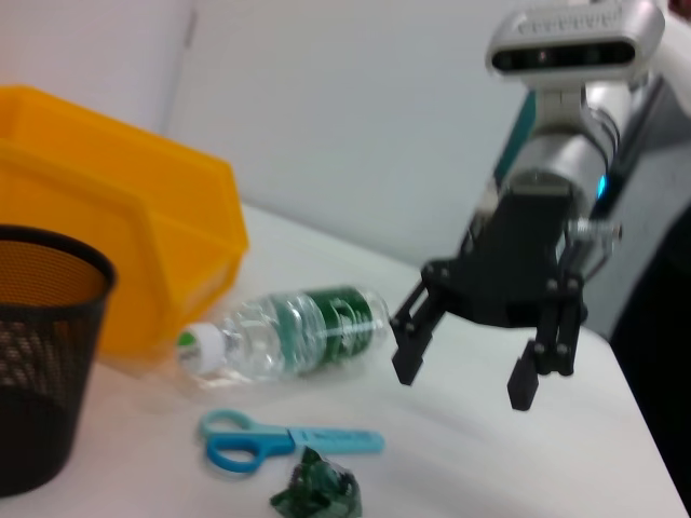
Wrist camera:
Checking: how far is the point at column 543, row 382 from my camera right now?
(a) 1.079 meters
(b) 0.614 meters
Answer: b
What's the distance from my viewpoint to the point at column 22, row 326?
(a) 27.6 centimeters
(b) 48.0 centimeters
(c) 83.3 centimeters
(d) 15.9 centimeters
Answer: a
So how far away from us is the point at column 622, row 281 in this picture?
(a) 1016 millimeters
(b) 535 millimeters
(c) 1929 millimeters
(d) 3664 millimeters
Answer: c
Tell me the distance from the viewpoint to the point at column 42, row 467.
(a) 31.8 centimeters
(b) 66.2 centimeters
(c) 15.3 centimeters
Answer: a
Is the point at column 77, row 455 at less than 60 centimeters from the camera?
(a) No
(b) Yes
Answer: b
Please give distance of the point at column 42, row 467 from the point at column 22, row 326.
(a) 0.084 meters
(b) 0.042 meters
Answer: a
